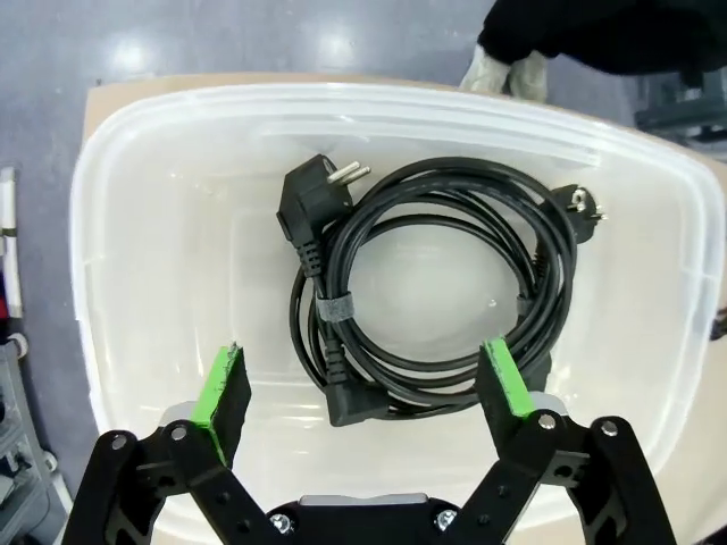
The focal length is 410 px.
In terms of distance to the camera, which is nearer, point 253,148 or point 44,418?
point 253,148

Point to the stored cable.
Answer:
[332,340]

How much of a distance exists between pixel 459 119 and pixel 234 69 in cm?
107.6

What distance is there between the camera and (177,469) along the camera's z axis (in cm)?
8.6

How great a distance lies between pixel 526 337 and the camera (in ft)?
0.806

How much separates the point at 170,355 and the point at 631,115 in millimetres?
1558

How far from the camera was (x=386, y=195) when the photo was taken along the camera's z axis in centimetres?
21.5

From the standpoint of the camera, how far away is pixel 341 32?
3.338 ft

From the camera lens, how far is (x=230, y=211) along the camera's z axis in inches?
9.36

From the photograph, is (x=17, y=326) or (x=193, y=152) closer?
(x=193, y=152)

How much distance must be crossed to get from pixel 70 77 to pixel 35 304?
75.7cm

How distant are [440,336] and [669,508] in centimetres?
47.9

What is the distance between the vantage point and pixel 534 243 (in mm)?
257

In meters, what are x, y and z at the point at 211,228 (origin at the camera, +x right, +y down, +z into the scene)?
(-0.092, -0.031, 0.239)

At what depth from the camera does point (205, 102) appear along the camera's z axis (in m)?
0.137

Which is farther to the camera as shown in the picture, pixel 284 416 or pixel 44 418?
pixel 44 418

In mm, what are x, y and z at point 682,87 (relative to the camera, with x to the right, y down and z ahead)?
(1234, -739, 1118)

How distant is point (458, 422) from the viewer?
0.979 ft
